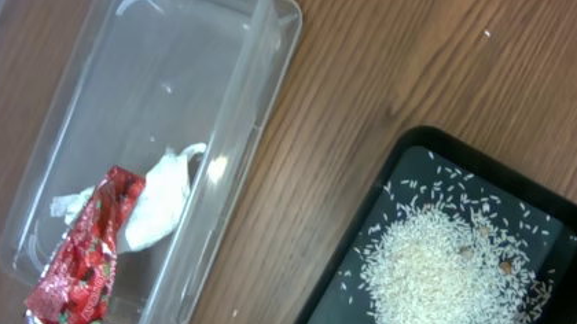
Checking: how far is pixel x=335, y=2 from my camera right now? -> Approx. 0.403 m.
Checking: how far is pixel x=191, y=7 from my camera right now? -> Approx. 0.416 m.
Checking: how far is pixel x=415, y=295 from my camera right now? -> Approx. 0.364 m.
